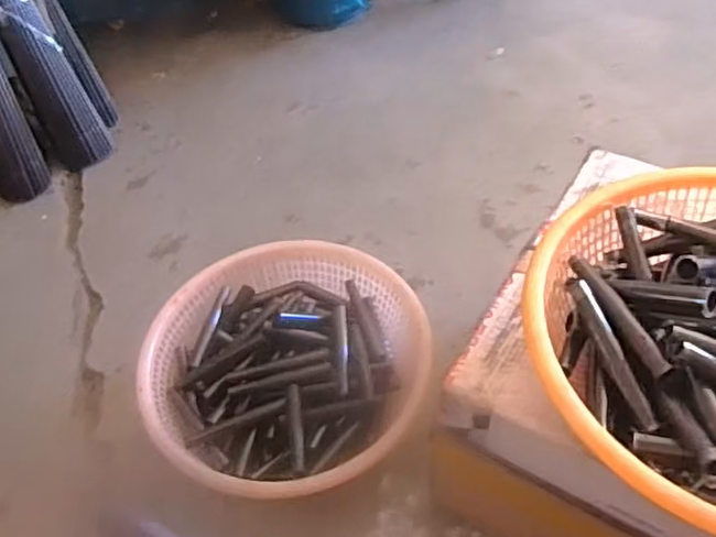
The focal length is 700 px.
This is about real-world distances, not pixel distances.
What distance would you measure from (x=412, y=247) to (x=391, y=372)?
0.29 metres

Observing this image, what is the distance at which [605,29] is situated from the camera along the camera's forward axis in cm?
160.2

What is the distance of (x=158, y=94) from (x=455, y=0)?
2.524ft

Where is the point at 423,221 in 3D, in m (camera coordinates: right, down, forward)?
(0.122, -0.087, 1.308)

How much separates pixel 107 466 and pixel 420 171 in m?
0.78

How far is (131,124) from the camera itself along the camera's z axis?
153.3 cm

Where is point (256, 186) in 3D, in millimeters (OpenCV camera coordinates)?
(-203, -164, 1398)

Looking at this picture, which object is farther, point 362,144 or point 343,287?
point 362,144

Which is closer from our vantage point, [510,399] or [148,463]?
[510,399]

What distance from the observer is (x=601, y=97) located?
149.1 centimetres

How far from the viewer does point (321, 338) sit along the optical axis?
106.5 cm

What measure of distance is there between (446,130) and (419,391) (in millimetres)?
690

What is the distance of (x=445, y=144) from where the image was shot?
4.716 ft

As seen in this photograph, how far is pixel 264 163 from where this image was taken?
143.1 cm

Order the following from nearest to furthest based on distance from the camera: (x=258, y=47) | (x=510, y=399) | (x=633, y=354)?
1. (x=633, y=354)
2. (x=510, y=399)
3. (x=258, y=47)

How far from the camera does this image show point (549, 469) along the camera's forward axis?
0.73m

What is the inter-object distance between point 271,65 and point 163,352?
0.86m

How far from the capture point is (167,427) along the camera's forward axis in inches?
37.50

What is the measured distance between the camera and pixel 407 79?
1571 mm

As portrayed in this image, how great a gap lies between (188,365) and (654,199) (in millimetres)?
666

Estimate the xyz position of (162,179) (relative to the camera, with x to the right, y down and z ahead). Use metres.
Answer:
(-0.396, -0.180, 1.421)

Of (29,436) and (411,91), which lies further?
(411,91)

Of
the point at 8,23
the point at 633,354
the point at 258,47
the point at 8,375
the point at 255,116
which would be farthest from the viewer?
the point at 258,47
